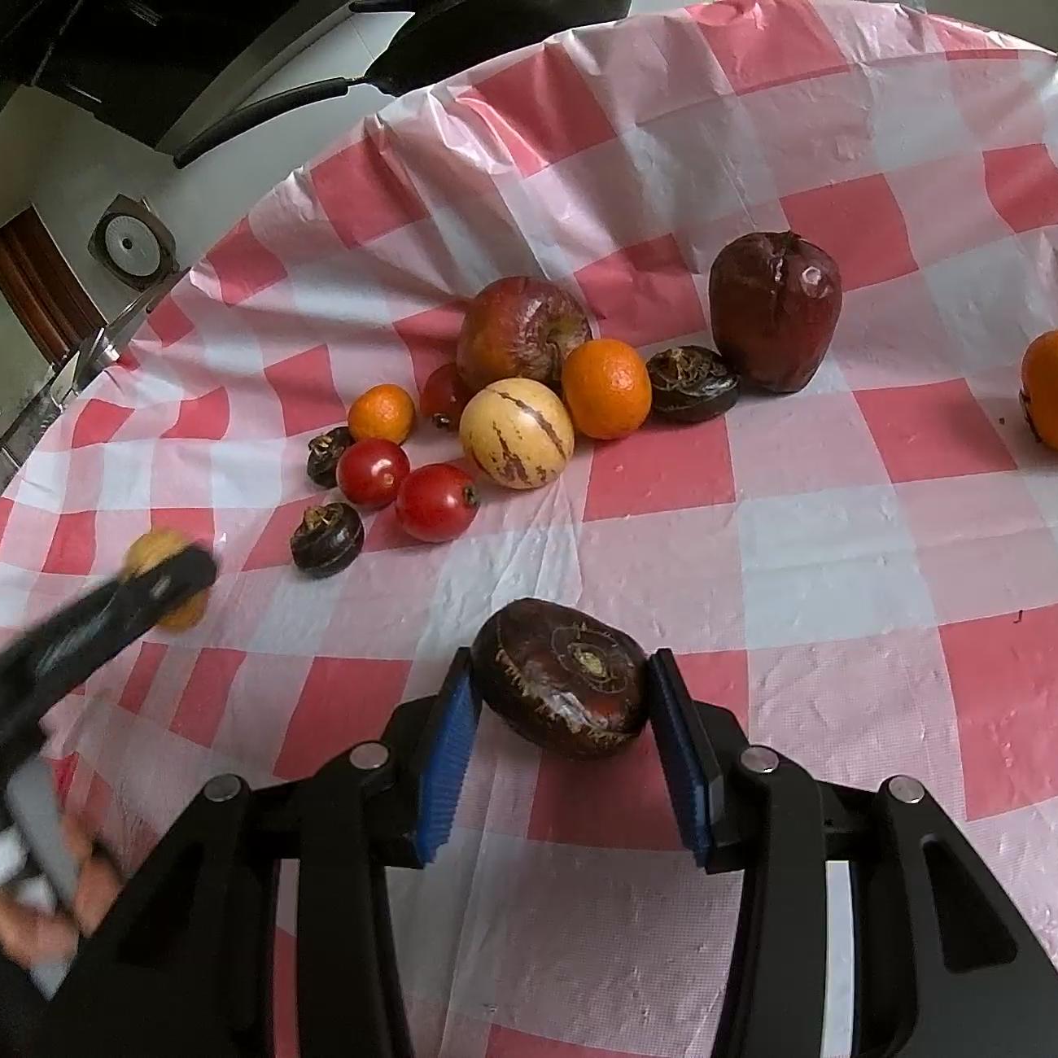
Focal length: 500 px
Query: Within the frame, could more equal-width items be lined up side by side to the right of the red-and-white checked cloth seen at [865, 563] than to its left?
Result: No.
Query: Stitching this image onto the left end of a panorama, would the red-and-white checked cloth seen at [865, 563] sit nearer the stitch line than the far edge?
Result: Yes.
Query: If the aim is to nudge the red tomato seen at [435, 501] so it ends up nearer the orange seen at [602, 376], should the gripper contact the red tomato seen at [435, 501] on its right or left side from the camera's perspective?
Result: Left.
